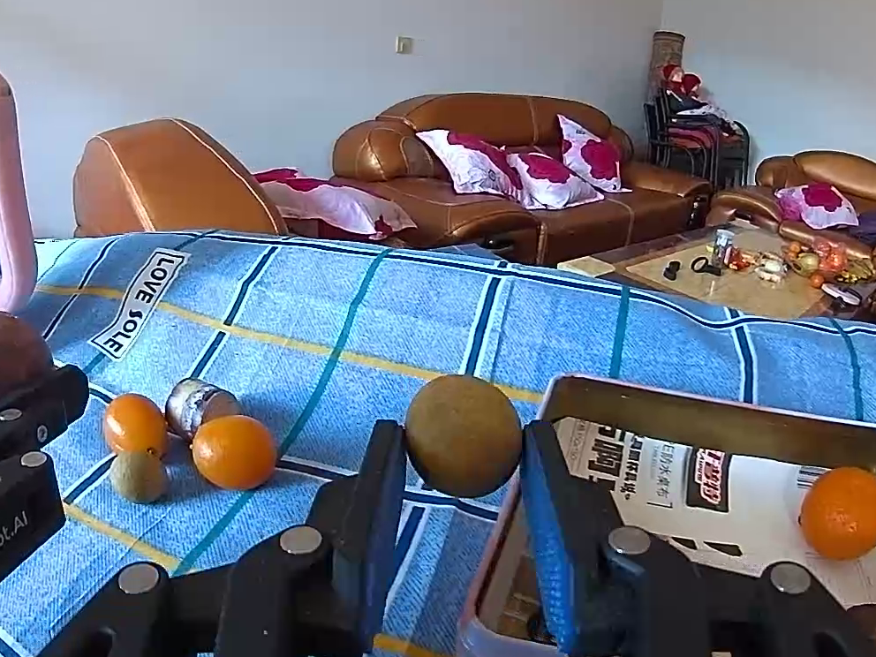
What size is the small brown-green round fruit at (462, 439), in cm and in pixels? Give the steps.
Physical size: about 2.6 cm
Opposite edges: (462, 375), (462, 496)
Apparent size = 496 - 375 = 121 px
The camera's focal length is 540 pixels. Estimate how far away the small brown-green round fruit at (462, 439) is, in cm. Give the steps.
Depth = focal length * physical size / apparent size = 540 * 2.6 / 121 = 11.6 cm
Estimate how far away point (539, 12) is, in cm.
306.1
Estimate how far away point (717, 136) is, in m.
3.349
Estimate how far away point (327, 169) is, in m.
2.519
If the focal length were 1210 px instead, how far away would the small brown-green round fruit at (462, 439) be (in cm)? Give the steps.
Depth = focal length * physical size / apparent size = 1210 * 2.6 / 121 = 26.0 cm
